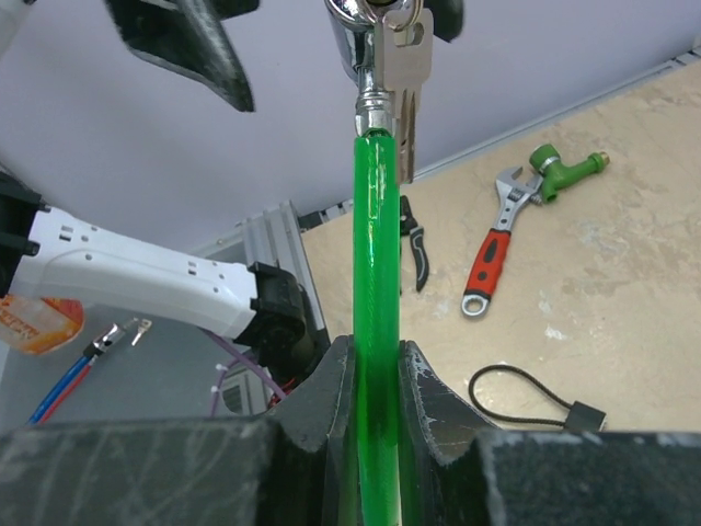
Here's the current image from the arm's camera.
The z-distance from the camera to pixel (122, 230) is 30 in.
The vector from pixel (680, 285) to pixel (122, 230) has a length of 30 in.
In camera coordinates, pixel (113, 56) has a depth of 23 in.
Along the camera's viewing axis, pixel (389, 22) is 5 in out.
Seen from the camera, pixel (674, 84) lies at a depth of 27 in.
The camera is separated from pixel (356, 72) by 5 in.
